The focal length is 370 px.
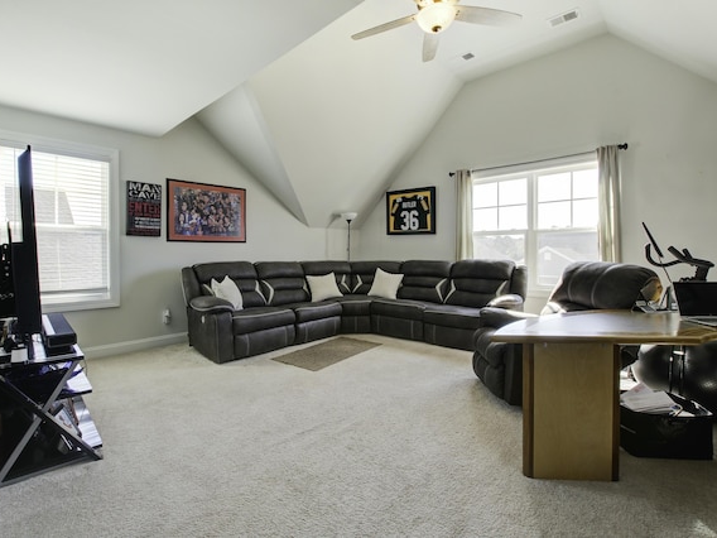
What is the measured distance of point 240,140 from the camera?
442cm

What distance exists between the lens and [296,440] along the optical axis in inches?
83.7

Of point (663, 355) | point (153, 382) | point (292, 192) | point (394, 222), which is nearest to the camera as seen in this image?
point (663, 355)

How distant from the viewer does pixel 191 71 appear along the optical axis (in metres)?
2.68

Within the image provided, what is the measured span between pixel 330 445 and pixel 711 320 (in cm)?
206

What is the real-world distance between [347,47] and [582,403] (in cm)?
367

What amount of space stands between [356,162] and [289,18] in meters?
3.02

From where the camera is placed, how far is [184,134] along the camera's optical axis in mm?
4339

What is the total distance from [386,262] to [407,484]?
159 inches

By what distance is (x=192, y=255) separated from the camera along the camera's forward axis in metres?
4.48

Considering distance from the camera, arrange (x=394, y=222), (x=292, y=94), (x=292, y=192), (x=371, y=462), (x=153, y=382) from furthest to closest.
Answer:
(x=394, y=222)
(x=292, y=192)
(x=292, y=94)
(x=153, y=382)
(x=371, y=462)

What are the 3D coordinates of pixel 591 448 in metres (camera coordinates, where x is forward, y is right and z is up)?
(1.79, 1.09, -0.85)

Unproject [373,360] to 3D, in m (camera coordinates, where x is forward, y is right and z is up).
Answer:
(3.69, 0.14, -0.91)

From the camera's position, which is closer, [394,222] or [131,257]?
[131,257]

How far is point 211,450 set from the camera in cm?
201

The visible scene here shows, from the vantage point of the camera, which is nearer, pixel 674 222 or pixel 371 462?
pixel 371 462

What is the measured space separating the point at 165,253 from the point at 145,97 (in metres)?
1.79

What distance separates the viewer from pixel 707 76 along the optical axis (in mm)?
3635

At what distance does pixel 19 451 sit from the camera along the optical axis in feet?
5.67

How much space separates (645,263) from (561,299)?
55.2 inches

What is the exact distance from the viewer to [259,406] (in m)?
2.59

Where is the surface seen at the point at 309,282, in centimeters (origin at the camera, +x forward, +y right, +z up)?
(516, -69, -19)

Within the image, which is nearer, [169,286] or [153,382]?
[153,382]
